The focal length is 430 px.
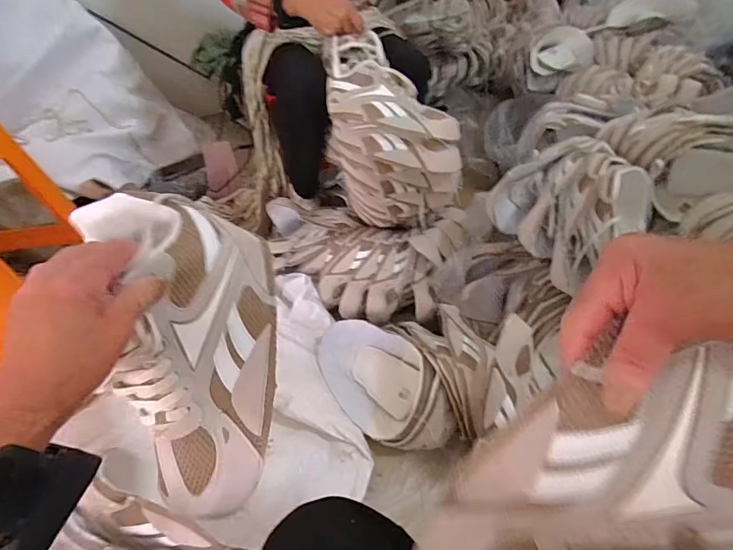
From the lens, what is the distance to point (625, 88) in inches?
44.06

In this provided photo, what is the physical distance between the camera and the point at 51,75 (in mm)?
1125

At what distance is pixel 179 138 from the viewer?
1.31 m

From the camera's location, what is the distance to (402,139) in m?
0.73

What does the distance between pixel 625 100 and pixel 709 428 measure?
110.4 cm

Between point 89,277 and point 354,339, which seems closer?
point 89,277

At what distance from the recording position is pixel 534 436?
22.8 cm

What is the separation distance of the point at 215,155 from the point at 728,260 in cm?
110.3

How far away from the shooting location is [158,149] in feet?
4.26

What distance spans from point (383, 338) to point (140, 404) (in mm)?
509

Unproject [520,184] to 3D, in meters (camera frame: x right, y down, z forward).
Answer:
(0.284, -0.166, 0.803)

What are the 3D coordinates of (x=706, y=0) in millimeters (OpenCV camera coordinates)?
(1044, -841, 1344)

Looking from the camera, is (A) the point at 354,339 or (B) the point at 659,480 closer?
(B) the point at 659,480

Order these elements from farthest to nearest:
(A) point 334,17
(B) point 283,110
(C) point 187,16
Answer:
1. (C) point 187,16
2. (B) point 283,110
3. (A) point 334,17

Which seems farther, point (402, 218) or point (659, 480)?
point (402, 218)

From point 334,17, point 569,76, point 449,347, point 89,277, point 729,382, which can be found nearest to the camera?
point 729,382

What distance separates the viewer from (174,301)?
0.993 feet

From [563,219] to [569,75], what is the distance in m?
0.71

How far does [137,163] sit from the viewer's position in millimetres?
1190

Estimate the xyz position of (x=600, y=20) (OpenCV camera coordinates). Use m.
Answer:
(0.718, -0.782, 1.343)

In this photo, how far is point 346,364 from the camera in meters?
0.82

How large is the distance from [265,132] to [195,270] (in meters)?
0.86

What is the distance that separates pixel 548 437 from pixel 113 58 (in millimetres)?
1411
